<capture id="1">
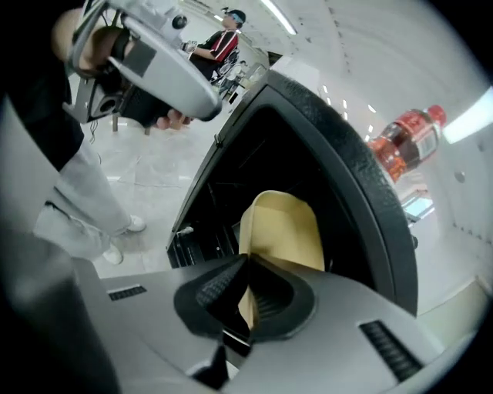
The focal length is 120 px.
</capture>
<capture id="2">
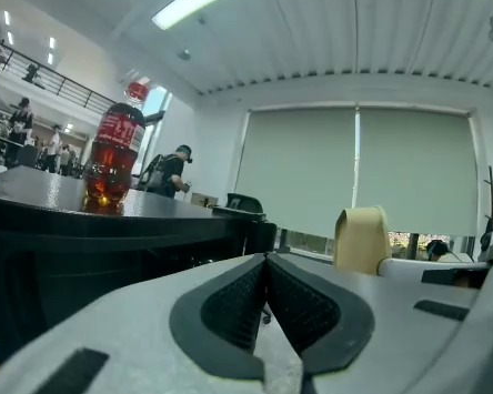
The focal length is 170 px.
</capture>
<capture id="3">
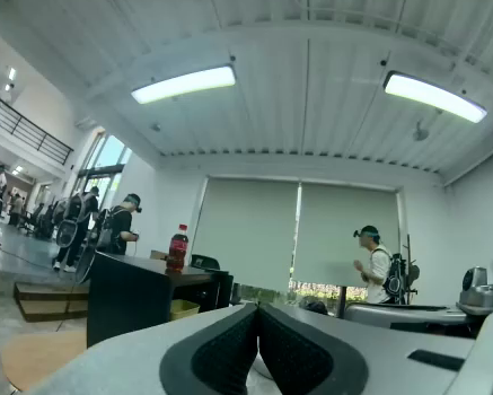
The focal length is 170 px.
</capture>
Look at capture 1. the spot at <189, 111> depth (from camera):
73mm.
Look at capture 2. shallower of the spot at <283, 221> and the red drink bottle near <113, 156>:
The red drink bottle near <113, 156>.
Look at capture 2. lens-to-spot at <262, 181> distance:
2396mm.
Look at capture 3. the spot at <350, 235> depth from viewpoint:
2378mm.
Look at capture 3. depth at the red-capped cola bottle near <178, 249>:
526mm.
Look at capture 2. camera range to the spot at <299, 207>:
2160mm.
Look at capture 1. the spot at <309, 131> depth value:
79mm.
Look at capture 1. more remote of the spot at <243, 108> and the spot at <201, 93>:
The spot at <243, 108>.
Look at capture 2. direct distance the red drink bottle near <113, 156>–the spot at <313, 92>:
2457mm.
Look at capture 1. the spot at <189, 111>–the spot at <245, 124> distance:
65mm.
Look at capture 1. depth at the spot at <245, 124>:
120mm.
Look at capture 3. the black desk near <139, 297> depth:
383mm.
